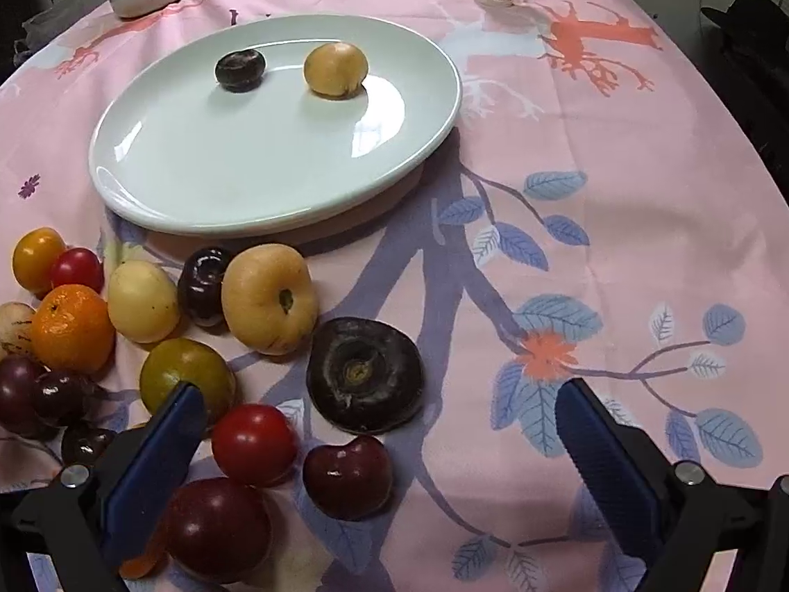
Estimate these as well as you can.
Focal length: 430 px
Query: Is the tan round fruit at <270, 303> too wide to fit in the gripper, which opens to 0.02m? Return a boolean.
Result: true
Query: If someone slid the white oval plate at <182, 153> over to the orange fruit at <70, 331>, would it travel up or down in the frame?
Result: down
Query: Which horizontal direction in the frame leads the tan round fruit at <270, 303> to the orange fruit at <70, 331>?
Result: left
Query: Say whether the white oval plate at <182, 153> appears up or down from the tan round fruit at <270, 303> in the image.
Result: up
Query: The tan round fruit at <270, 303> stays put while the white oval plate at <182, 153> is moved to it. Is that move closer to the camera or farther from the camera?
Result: closer
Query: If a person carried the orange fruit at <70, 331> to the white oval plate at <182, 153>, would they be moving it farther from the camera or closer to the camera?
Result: farther
